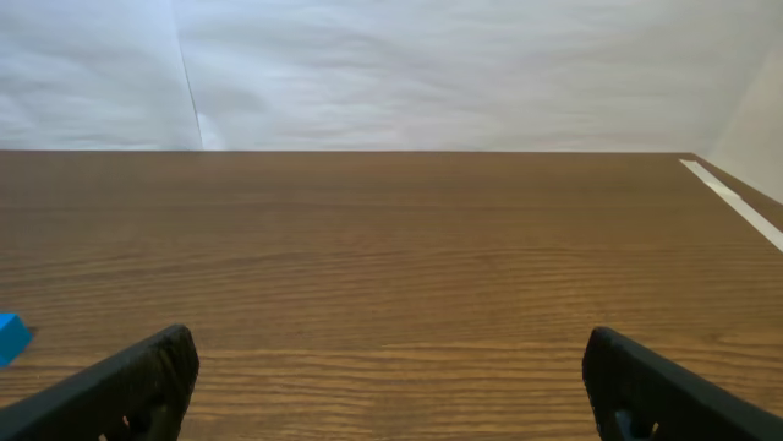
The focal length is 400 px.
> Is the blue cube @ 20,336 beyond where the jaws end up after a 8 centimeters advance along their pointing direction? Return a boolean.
true
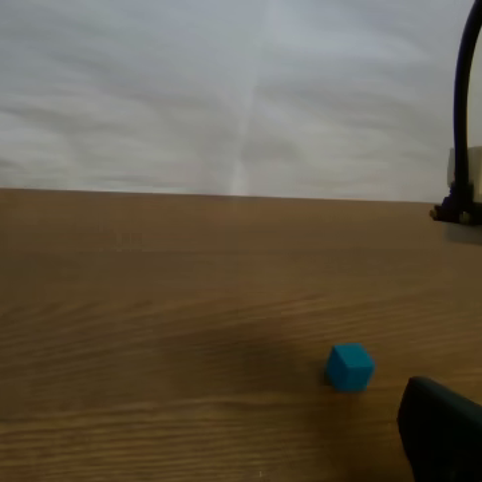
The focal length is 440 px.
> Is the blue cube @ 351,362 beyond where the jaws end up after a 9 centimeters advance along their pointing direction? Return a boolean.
true
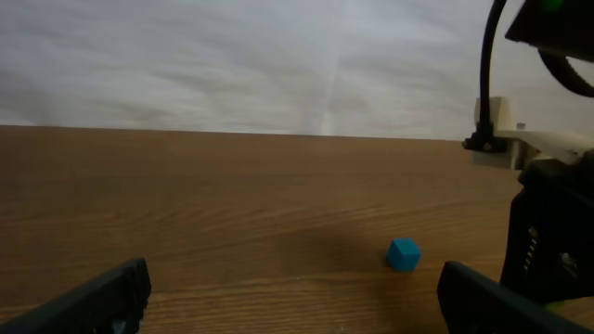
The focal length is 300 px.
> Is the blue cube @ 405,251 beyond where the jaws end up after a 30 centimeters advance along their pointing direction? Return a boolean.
false
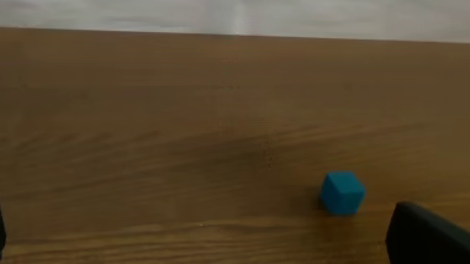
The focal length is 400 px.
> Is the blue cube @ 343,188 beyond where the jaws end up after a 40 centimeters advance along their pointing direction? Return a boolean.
false
